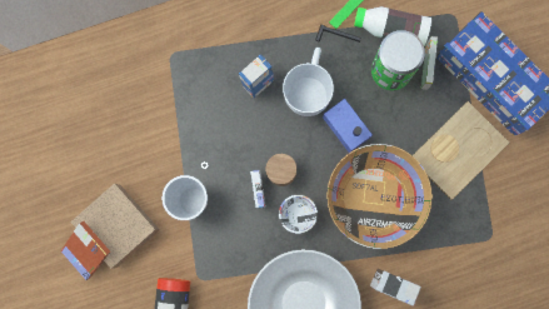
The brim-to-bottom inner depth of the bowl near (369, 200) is 7.5 centimeters.
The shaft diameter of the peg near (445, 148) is 4.4 centimeters.
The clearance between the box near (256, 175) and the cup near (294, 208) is 2.4 centimeters.
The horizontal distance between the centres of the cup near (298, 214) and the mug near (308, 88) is 19.1 centimeters.
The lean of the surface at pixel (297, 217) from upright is 89 deg.
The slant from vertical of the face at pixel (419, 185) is 21 deg.
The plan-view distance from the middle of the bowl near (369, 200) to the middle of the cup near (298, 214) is 12.3 centimeters.
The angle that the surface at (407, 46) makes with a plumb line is 90 deg.
